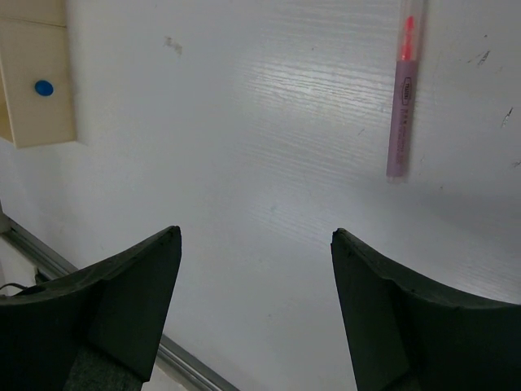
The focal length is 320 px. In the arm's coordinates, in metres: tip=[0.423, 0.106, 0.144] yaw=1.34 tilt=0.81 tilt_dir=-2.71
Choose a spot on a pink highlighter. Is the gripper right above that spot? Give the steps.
Pink highlighter: at (404, 117)
Spot straight below the gripper: (348, 183)
Error right in the image ≈ 0.037 m
Error up in the image ≈ 0.051 m
Image right, in the arm's axes = (cos(yaw), sin(yaw)) = (cos(1.34), sin(1.34)) = (0.229, 0.973)
Image up, in the arm's axes = (-sin(yaw), cos(yaw)) = (-0.973, 0.229)
Move = error right * image right + error up * image up = 0.037 * (0.229, 0.973) + 0.051 * (-0.973, 0.229) = (-0.041, 0.048) m
Target = tip + move = (0.423, 0.106) + (-0.041, 0.048) = (0.382, 0.154) m
Distance to move = sqrt((-0.041)^2 + 0.048^2) = 0.063 m
Lined up (within 0.02 m)? 0.063 >= 0.02, so no
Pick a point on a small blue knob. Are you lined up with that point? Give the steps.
Small blue knob: at (44, 89)
Spot straight below the gripper: (348, 183)
Error right in the image ≈ -0.383 m
Error up in the image ≈ 0.082 m
Image right, in the arm's axes = (cos(yaw), sin(yaw)) = (cos(1.34), sin(1.34)) = (0.229, 0.973)
Image up, in the arm's axes = (-sin(yaw), cos(yaw)) = (-0.973, 0.229)
Move = error right * image right + error up * image up = -0.383 * (0.229, 0.973) + 0.082 * (-0.973, 0.229) = (-0.167, -0.354) m
Target = tip + move = (0.423, 0.106) + (-0.167, -0.354) = (0.256, -0.248) m
Distance to move = sqrt((-0.167)^2 + (-0.354)^2) = 0.391 m
Lined up (within 0.02 m)? 0.391 >= 0.02, so no
